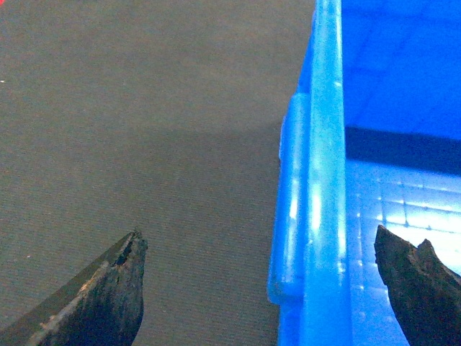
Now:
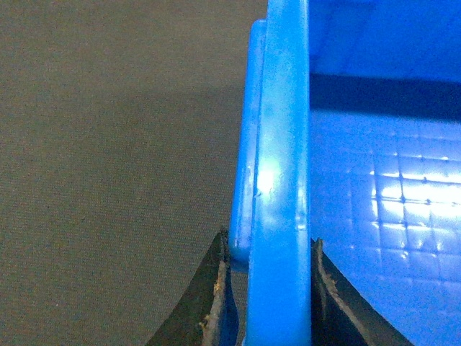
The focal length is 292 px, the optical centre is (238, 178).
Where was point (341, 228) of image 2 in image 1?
[352, 268]
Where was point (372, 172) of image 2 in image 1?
[380, 218]
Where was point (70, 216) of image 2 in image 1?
[101, 241]
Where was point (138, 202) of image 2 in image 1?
[164, 232]
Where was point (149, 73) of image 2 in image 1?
[179, 113]
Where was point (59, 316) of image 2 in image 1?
hidden
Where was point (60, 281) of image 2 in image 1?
hidden
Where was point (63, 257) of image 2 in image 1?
hidden
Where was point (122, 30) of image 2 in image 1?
[157, 74]
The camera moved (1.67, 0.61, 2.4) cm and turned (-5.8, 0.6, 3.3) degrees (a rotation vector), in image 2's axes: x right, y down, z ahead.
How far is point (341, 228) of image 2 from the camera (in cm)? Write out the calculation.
In image 1: (352, 268)
Lens distortion: small
With the camera's turn undone = (352, 268) rotated by (5.8, -0.6, -3.3) degrees = (350, 230)
Parallax in x = 350 - 341 = 9 px, too small to triangulate
Depth by eye ~ 23.4 cm
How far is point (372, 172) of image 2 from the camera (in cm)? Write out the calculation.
In image 1: (380, 218)
Lens distortion: small
With the camera's turn undone = (380, 218) rotated by (5.8, -0.6, -3.3) degrees = (376, 180)
Parallax in y = 180 - 172 = 8 px, too small to triangulate
Depth by eye ~ 25.4 cm
